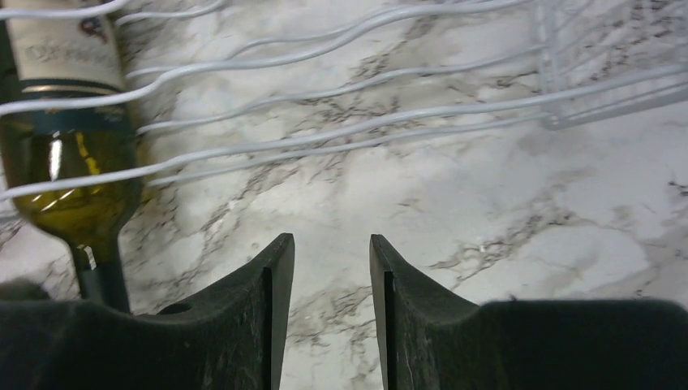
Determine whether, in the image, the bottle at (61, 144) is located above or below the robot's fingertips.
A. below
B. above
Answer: B
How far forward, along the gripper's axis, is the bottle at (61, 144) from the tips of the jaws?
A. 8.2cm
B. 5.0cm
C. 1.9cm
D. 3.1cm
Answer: A
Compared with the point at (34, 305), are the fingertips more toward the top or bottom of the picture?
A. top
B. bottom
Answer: A
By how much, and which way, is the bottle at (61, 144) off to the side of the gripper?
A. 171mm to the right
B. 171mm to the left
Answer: B
